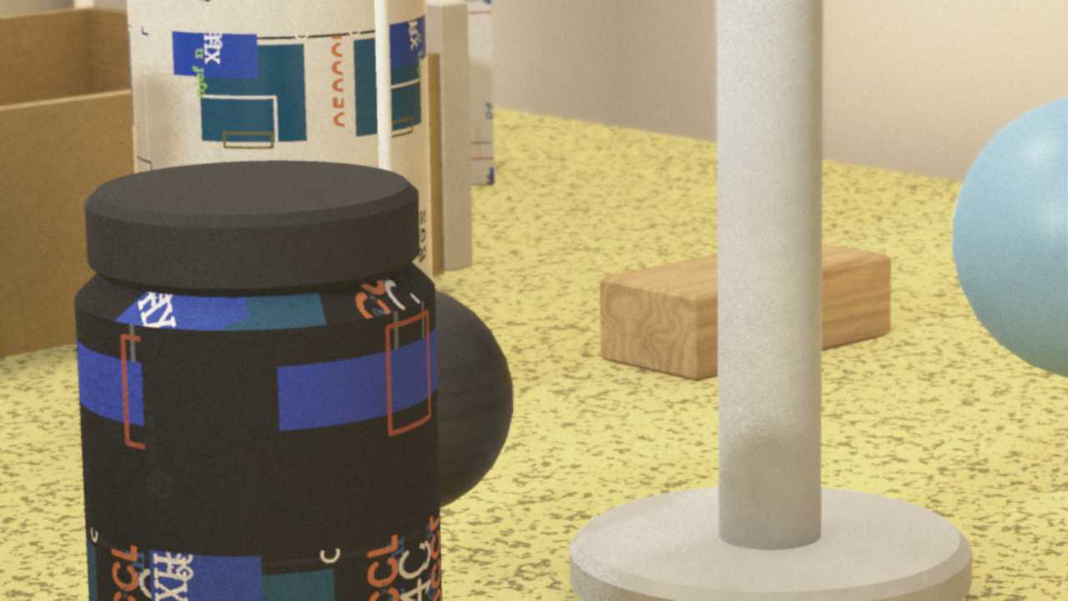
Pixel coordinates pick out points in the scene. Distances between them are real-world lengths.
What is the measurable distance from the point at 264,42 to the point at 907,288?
1.130 feet

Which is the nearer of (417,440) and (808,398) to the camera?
(417,440)

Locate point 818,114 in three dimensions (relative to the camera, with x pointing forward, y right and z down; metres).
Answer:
(0.761, 0.069, -0.045)

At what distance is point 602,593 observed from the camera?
2.508ft

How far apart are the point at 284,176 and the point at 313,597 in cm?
8.2

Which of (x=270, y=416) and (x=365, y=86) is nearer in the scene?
(x=270, y=416)

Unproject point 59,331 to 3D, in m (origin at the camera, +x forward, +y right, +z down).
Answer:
(1.039, -0.158, 0.010)

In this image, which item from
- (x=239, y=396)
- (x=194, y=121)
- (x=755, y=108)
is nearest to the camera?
(x=239, y=396)

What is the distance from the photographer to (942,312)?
1106 millimetres

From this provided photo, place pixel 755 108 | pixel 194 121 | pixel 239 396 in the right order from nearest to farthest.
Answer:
pixel 239 396, pixel 755 108, pixel 194 121

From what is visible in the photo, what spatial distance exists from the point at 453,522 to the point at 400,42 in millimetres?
146

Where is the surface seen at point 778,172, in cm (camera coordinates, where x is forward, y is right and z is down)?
(75.7, 5.9, -3.1)

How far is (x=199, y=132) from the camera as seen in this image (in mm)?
896

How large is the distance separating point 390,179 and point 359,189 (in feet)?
0.036

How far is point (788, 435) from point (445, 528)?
0.120 m

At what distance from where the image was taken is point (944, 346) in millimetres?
1054

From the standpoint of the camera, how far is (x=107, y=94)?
1.042 meters

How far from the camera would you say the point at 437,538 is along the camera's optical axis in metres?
0.593

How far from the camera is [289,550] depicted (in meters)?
0.565

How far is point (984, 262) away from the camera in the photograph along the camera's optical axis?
67.9cm

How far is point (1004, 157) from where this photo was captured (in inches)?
26.80

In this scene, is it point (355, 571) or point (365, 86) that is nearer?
point (355, 571)

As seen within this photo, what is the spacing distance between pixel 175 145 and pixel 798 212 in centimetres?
22.0
